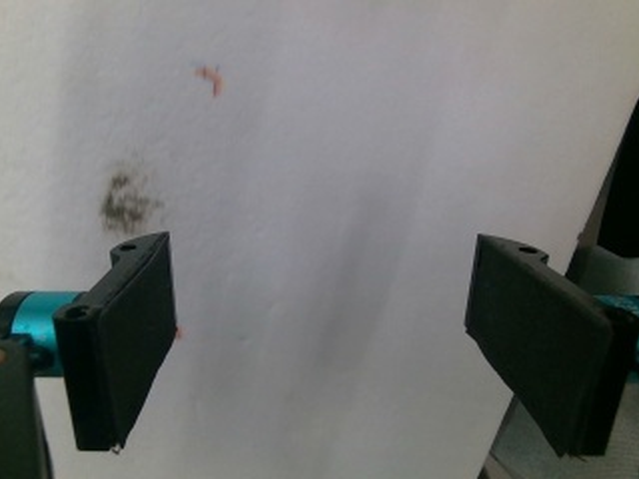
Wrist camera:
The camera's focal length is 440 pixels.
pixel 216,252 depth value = 16.8 cm
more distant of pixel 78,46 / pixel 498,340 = Pixel 78,46
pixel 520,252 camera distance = 9.6 cm
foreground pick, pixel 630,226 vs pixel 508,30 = Pixel 508,30
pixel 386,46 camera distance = 15.6 cm
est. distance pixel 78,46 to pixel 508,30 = 15.1 cm
